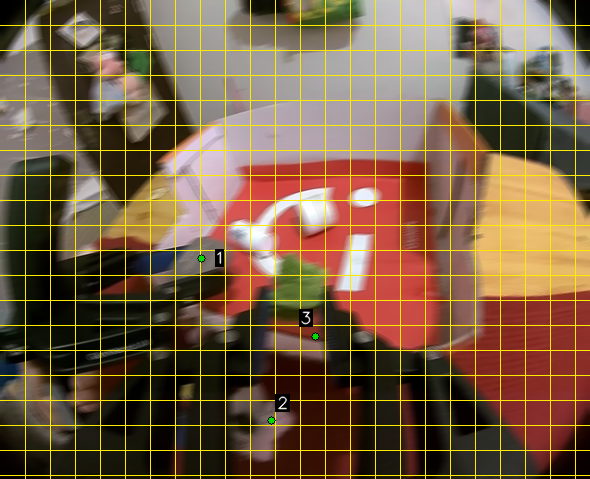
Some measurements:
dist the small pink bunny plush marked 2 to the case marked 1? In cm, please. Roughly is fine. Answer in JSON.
{"answer_cm": 13}
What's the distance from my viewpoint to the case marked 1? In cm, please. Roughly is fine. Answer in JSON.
{"answer_cm": 16}
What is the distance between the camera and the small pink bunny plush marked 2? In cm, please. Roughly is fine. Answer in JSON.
{"answer_cm": 11}
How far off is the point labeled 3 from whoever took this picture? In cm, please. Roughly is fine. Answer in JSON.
{"answer_cm": 16}
